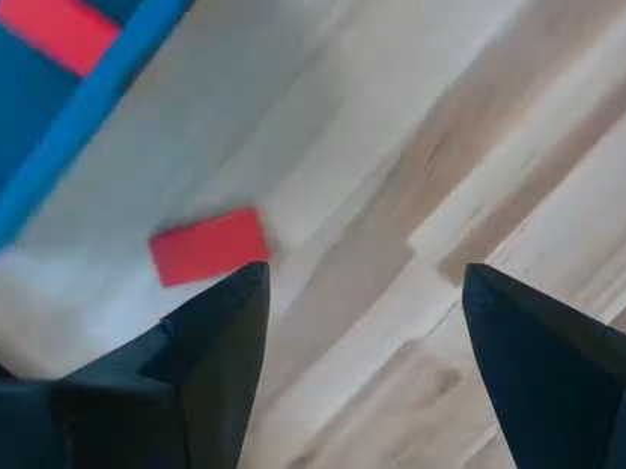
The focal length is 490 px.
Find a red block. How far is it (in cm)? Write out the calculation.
Pixel: (208, 247)
Endpoints: (155, 264), (262, 232)
Size in the image = sqrt((262 - 155)**2 + (264 - 232)**2) = 112 px
Physical size ~ 6.3 cm
Depth = focal length * physical size / size in the image = 490 * 6.3 / 112 = 27.6 cm
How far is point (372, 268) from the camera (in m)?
0.290
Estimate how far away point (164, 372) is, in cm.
6.1
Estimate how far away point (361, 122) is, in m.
0.275
